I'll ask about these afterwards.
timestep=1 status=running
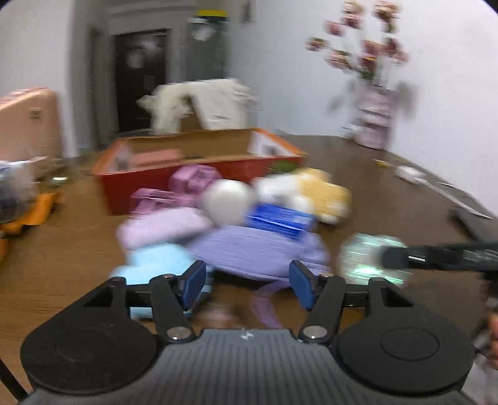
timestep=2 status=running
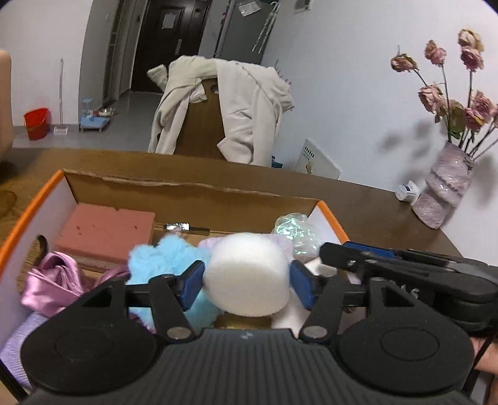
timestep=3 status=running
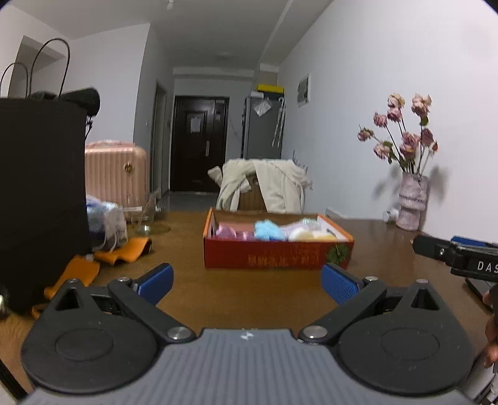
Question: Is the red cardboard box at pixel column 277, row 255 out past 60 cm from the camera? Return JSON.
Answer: {"result": false}

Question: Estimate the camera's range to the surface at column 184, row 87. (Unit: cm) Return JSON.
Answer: {"result_cm": 436.9}

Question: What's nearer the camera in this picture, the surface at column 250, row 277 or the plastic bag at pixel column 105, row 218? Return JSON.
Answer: {"result": "surface at column 250, row 277"}

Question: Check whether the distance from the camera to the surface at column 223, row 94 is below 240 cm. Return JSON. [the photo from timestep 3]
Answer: {"result": false}

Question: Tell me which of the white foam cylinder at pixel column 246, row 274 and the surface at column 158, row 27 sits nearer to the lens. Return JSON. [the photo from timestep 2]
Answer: {"result": "white foam cylinder at pixel column 246, row 274"}

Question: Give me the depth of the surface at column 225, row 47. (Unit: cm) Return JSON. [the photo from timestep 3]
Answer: {"result_cm": 310.1}

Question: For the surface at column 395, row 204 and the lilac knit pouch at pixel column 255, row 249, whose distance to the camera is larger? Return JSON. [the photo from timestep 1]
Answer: {"result": "surface at column 395, row 204"}

